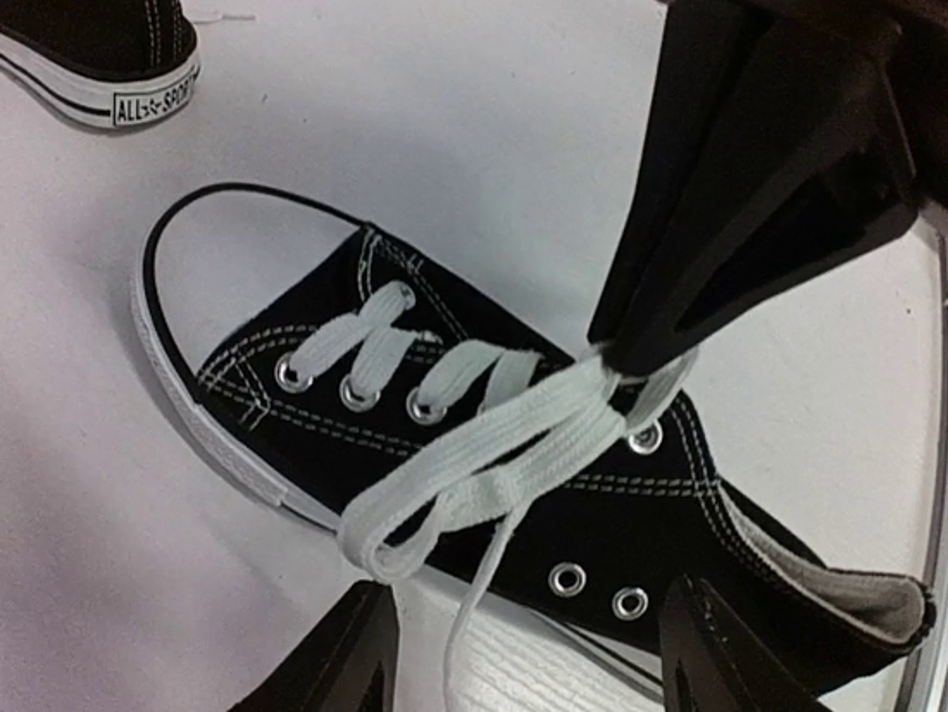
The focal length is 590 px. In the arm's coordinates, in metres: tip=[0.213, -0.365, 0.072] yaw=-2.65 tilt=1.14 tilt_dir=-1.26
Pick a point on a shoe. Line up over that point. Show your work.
Shoe: pixel (97, 37)
Where the gripper would land: (450, 634)
Offset right in the picture ≈ -0.174 m
Offset up in the picture ≈ 0.170 m
Picture right, in the arm's axes = (cos(yaw), sin(yaw)) = (cos(-2.65), sin(-2.65)) = (-0.882, -0.472)
Picture up, in the arm's axes = (-sin(yaw), cos(yaw)) = (0.472, -0.882)
Move = offset right · picture right + offset up · picture up = -0.174 · (-0.882, -0.472) + 0.170 · (0.472, -0.882) = (0.234, -0.068) m
Target = tip + move = (0.213, -0.365) + (0.234, -0.068) = (0.447, -0.433) m
Length of the move = √(0.234² + (-0.068)²) = 0.244 m
Lined up before the move (within 0.02 m)? 0.244 ≥ 0.02, so no
